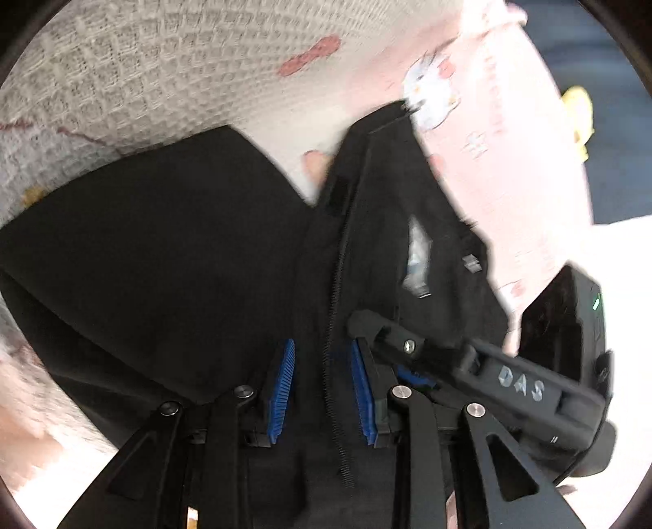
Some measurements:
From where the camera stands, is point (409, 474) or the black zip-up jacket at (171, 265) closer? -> point (409, 474)
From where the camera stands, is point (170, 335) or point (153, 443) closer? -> point (153, 443)
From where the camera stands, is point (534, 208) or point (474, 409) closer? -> point (474, 409)
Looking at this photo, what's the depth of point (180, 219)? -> about 5.3 in
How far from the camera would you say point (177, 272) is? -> about 5.1 in
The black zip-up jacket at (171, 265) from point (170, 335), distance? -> about 1.6 in
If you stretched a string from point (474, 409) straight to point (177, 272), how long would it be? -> about 6.3 in
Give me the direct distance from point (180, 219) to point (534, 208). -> about 24.0 in
